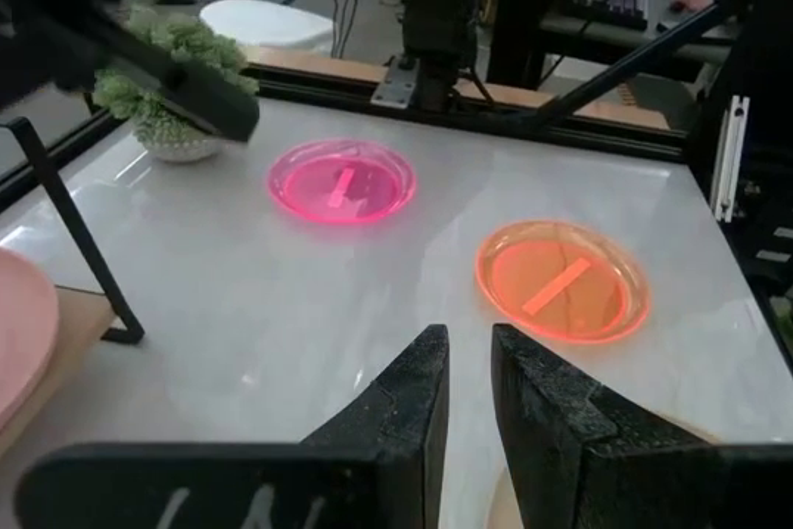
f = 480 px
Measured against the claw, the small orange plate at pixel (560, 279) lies right.
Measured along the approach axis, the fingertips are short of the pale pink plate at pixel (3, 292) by 7.4 inches.
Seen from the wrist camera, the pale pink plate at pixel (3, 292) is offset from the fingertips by 11.4 inches left.
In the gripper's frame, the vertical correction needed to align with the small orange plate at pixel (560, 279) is 4.3 inches down.
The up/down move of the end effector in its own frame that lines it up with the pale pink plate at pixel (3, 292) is 2.5 inches down.
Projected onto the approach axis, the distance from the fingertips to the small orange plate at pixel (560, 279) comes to 12.8 inches.
